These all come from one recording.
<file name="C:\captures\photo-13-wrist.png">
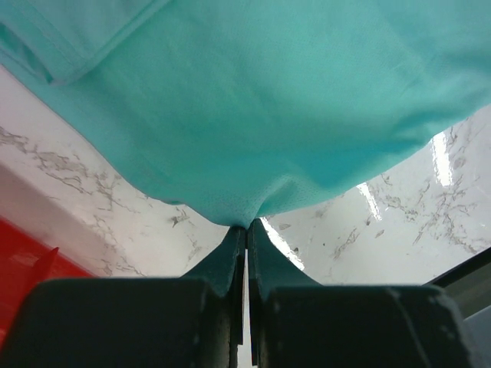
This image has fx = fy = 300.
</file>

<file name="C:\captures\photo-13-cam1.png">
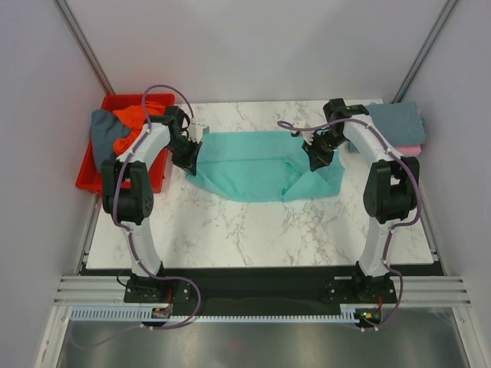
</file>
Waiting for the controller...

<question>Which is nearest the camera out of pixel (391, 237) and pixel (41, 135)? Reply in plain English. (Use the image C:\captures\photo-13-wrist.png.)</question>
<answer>Pixel (41, 135) sits closer.</answer>
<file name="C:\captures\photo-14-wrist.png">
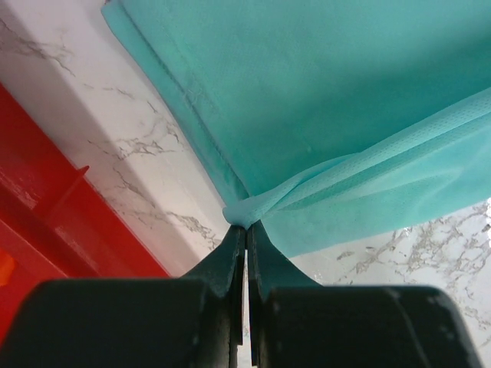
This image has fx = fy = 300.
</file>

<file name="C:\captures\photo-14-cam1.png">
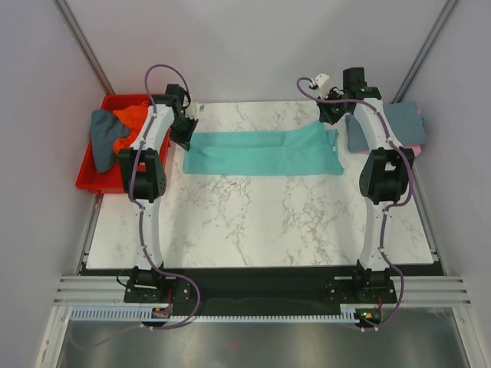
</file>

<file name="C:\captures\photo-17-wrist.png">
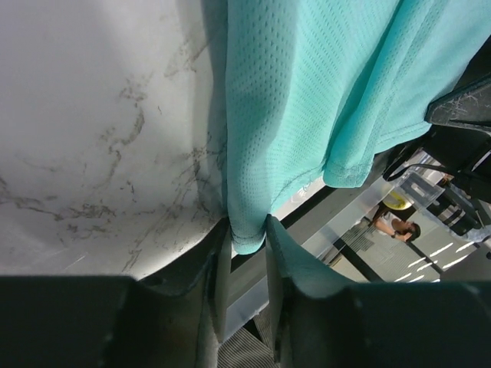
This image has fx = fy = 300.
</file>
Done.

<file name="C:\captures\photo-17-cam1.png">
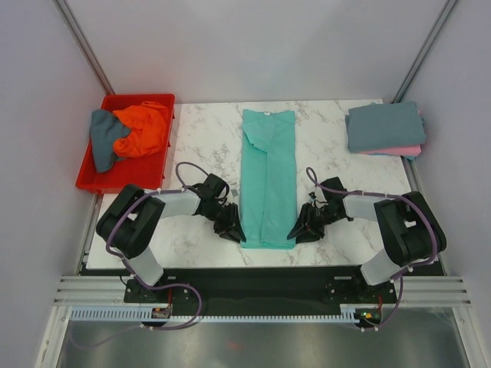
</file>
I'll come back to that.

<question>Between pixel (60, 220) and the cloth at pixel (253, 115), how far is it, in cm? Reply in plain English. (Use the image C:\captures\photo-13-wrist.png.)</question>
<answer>It's about 14.3 centimeters.</answer>
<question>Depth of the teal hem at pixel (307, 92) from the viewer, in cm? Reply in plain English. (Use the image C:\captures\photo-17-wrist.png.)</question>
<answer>10.6 centimeters.</answer>
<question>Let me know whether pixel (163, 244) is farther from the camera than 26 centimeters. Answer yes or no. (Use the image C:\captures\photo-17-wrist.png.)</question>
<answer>no</answer>
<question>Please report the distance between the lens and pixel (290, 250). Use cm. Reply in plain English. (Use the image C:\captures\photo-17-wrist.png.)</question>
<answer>Its depth is about 9.9 centimeters.</answer>
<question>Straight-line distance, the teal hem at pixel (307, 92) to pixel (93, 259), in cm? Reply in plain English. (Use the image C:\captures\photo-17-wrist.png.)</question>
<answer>The distance is about 9.1 centimeters.</answer>
